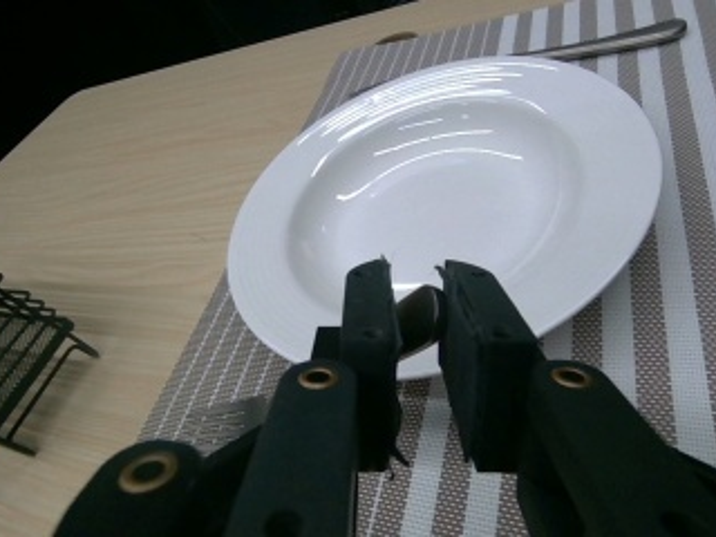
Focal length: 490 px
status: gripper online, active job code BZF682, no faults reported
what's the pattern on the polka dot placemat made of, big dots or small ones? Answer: neither, the placemat is striped
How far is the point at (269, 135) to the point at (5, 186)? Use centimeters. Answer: 38.4 cm
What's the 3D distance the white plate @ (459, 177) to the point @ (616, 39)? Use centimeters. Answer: 14.2 cm
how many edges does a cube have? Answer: a cube has 12 edges.
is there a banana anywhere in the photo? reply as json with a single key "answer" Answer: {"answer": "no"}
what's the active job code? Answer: BZF682
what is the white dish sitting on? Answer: the white dish is sitting on a striped placemat on the table.
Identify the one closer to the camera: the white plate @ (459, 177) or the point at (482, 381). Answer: the point at (482, 381)
